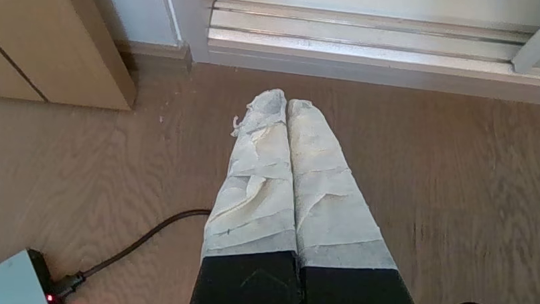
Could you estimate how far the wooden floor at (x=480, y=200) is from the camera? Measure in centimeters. I'd say 75.1 cm.
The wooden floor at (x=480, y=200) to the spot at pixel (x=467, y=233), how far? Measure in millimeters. Just about 64 mm.
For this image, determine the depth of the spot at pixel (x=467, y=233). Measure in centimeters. Looks like 72.9 cm.
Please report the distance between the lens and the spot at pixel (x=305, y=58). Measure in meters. About 0.782 m from the camera.
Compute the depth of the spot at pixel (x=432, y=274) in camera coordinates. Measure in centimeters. The spot at pixel (x=432, y=274) sits about 70.4 cm away.
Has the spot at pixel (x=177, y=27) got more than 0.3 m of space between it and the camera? Yes
